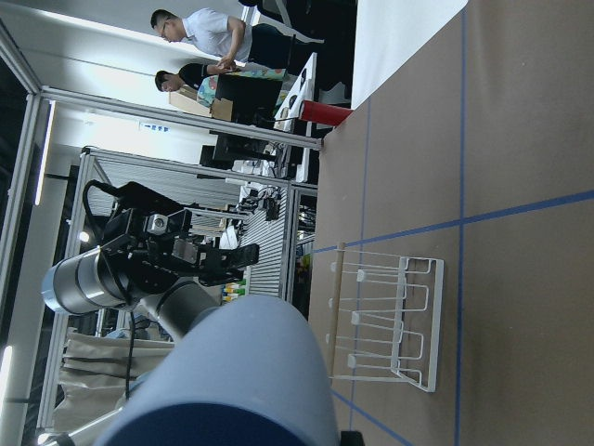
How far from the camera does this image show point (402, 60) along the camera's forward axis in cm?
117.6

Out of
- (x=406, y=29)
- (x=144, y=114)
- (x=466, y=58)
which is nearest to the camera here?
(x=466, y=58)

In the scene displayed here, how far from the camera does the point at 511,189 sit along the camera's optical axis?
614 mm

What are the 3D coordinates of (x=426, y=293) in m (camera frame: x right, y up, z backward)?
(0.238, -0.132, -0.788)

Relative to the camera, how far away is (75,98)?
50.47 inches

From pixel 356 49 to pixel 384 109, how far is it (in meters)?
0.587

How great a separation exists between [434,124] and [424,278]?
11.67 inches

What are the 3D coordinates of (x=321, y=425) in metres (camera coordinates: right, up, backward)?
(0.007, -0.055, -0.115)

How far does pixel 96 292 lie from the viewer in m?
0.484

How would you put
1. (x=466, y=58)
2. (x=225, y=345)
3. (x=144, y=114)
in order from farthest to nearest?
(x=144, y=114) → (x=466, y=58) → (x=225, y=345)

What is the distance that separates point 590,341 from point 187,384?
507mm

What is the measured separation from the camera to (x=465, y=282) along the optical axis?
689 millimetres

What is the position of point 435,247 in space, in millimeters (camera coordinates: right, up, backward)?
(252, -48, -781)

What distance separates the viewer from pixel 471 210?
69.6cm

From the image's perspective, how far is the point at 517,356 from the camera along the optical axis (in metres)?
0.568

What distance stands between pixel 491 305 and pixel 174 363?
596 mm

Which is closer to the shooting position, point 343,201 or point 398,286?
point 398,286

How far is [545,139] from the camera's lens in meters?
0.565

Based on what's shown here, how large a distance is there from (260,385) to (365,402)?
0.957 meters

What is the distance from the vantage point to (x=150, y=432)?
0.397 feet

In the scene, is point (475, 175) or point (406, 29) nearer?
point (475, 175)

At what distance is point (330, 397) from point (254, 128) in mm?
1360

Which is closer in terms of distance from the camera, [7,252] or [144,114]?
[7,252]
